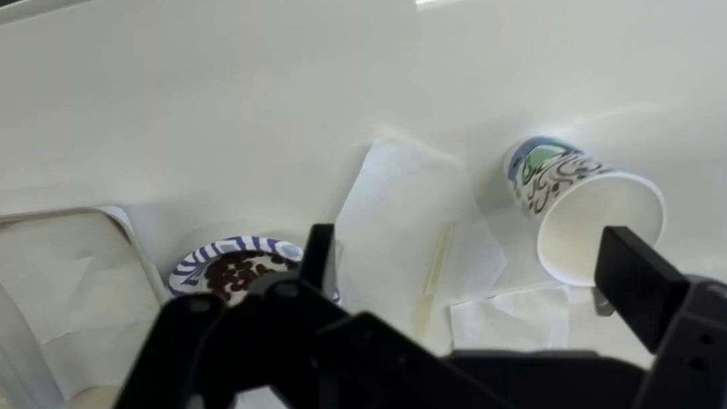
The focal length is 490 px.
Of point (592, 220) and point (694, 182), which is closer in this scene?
point (592, 220)

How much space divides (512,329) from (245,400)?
0.960ft

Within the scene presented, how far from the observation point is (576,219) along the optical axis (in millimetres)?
326

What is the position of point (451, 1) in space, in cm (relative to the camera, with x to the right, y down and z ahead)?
(6.4, -14.8, 35.2)

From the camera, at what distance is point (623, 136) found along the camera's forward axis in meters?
0.409

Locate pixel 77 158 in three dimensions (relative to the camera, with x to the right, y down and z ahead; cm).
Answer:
(-22.6, -3.7, 39.2)

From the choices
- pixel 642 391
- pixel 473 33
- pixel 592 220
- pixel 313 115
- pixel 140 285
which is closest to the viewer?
pixel 642 391

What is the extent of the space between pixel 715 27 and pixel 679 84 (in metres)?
0.047

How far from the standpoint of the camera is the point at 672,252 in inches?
18.44

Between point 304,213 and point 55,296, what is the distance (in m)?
0.234

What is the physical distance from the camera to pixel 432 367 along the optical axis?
84 millimetres

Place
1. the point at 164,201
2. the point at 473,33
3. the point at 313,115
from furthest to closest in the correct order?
1. the point at 164,201
2. the point at 313,115
3. the point at 473,33

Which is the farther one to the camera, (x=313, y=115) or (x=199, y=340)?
(x=313, y=115)

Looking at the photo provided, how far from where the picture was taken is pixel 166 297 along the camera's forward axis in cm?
39.9

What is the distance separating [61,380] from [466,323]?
39.4 centimetres

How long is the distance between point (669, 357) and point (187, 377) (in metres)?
0.085

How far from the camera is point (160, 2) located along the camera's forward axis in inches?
13.50

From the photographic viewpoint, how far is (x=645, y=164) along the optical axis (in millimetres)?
422

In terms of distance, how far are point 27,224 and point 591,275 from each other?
43.6 centimetres

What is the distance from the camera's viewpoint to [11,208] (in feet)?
1.342

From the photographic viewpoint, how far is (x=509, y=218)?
0.441 metres

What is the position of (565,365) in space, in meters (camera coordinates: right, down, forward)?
(0.038, 0.031, 0.093)

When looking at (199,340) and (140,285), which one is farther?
(140,285)
